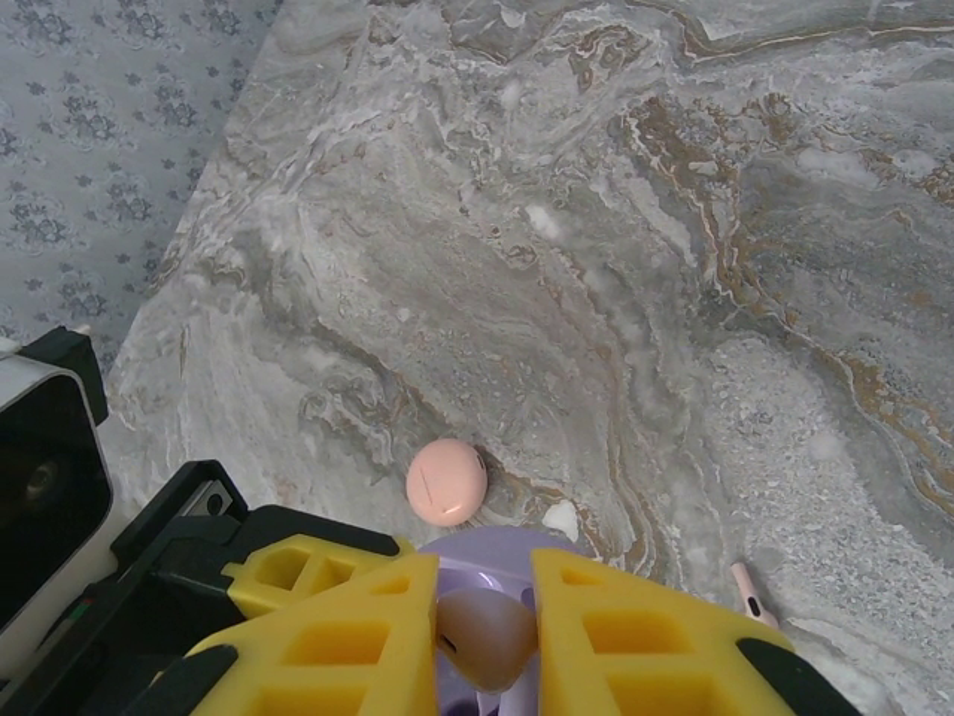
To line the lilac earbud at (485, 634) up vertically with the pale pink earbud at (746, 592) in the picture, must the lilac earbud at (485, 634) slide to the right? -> yes
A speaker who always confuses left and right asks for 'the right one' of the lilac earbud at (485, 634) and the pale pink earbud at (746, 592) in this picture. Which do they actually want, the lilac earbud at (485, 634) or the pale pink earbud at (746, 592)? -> the lilac earbud
